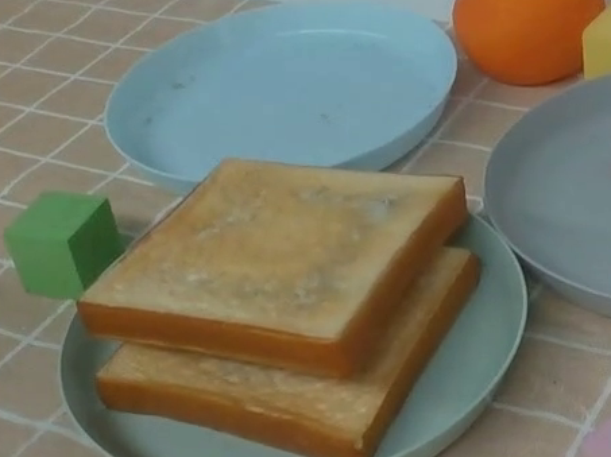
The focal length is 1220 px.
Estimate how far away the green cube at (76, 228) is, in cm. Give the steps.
True span ≈ 5.4 cm
Opposite edges: (22, 283), (107, 198)
Span in pixels = √((107 − 22)² + (283 − 198)²) = 120 px
Depth = focal length × true span / span in pixels = 1220 × 5.4 / 120 = 54.9 cm
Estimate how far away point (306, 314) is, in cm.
43.3
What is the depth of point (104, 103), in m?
0.692
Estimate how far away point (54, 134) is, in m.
0.671
